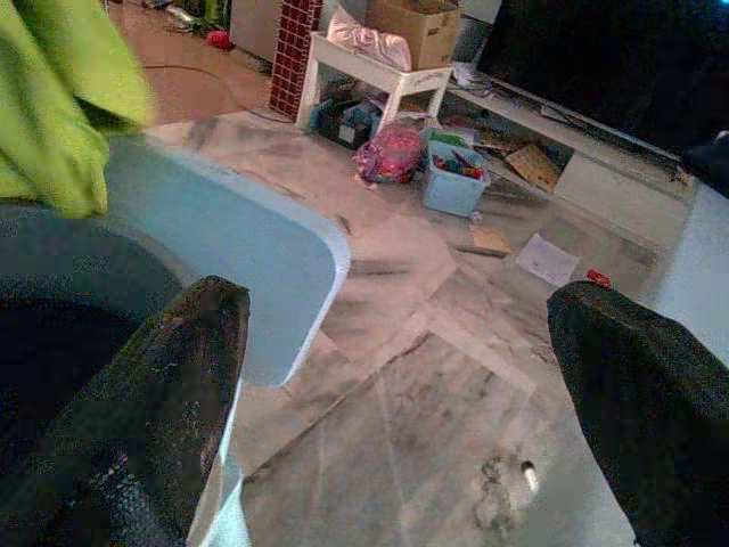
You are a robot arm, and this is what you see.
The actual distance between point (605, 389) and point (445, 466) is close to thirty-eight inches.
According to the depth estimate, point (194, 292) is three inches from the camera.
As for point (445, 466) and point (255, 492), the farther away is point (445, 466).
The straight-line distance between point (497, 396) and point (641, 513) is forty-five inches.
